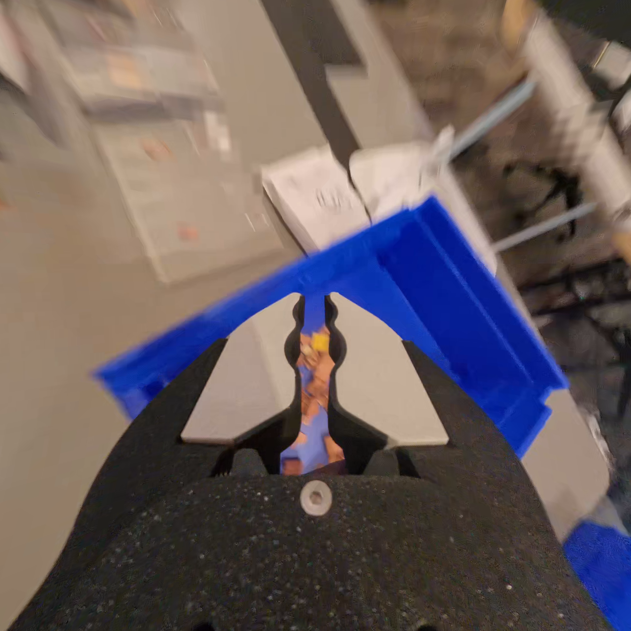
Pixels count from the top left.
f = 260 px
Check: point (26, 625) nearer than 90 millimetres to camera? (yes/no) yes
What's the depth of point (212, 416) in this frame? 68 millimetres
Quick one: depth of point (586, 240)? 1923 millimetres
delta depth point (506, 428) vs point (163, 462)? 165 millimetres
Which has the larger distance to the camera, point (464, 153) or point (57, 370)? point (464, 153)
